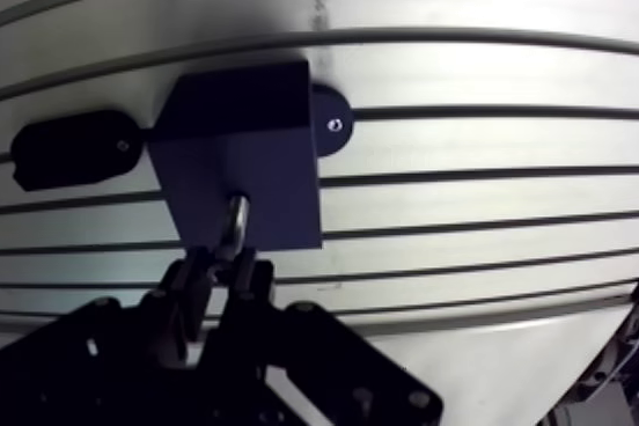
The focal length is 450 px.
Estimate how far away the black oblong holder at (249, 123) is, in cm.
20.3
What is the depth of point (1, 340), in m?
0.44
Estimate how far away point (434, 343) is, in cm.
41.4
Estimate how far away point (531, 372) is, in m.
0.47
